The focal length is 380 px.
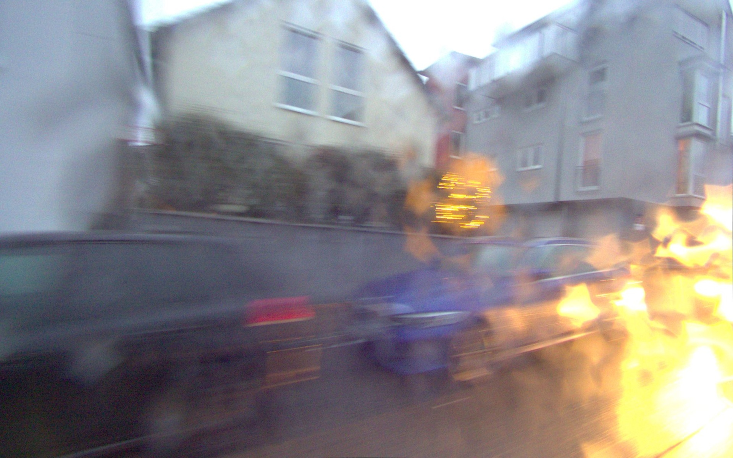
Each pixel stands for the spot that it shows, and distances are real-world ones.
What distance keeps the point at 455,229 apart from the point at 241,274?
22.1 ft

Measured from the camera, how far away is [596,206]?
17.1 m

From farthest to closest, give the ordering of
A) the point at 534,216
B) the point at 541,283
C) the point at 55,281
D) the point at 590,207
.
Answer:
the point at 534,216
the point at 590,207
the point at 541,283
the point at 55,281

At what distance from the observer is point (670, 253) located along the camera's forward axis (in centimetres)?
1679

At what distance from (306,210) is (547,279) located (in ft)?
13.4

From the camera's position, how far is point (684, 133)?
16.2 metres

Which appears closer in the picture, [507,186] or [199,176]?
[199,176]

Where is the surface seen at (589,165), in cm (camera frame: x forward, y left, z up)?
(1632, -955, 276)

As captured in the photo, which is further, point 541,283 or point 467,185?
point 467,185

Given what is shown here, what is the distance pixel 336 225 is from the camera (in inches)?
269

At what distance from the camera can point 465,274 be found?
4.39 m

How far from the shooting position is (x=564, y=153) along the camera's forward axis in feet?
57.0

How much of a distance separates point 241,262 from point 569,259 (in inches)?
162

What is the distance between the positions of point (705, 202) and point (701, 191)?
56 centimetres

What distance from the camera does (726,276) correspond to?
6.23 metres

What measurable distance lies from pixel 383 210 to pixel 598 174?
507 inches

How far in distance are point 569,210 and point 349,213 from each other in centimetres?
1462

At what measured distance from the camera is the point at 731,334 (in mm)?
5998

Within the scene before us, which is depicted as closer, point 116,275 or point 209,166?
point 116,275

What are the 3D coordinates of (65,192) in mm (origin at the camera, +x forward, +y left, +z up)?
(5218, 4212, 523)

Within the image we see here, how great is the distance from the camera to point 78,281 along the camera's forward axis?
2216mm

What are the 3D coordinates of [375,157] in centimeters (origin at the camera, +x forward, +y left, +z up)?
(715, -12, 136)

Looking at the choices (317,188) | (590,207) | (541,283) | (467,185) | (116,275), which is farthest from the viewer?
(590,207)
